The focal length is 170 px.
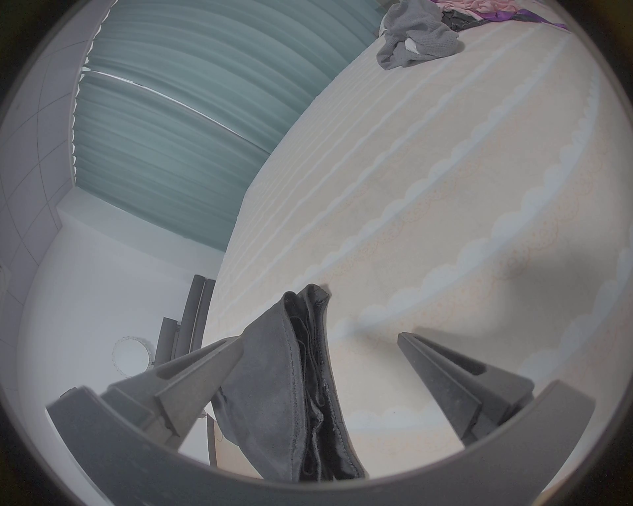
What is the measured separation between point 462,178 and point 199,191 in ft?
6.699

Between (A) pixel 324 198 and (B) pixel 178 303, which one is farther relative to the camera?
(B) pixel 178 303

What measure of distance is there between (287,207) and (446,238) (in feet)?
1.008

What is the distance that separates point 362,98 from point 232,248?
2.425ft

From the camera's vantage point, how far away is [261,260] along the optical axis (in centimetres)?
35.8

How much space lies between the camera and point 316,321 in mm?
161

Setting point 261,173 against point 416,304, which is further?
point 261,173

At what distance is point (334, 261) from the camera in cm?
18.0

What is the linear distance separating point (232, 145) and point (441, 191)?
1657mm

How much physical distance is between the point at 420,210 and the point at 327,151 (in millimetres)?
261

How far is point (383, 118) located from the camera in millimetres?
204

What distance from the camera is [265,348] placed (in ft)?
0.644

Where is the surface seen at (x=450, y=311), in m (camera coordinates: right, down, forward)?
(0.080, 0.034, 0.083)

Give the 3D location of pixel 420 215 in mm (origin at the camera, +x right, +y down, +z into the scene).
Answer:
(82, -30, 120)

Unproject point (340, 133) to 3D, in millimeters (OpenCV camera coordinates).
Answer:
(50, -243, 300)

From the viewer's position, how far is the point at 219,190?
155.7cm

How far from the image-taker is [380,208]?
15.6 centimetres

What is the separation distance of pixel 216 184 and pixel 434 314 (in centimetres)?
192.3

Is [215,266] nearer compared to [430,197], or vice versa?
[430,197]

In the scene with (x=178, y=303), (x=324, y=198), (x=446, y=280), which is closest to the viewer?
(x=446, y=280)

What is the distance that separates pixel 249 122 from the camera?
112.0 centimetres

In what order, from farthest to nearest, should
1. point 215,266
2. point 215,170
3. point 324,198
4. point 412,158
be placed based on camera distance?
point 215,266
point 215,170
point 324,198
point 412,158

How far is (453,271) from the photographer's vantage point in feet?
0.293
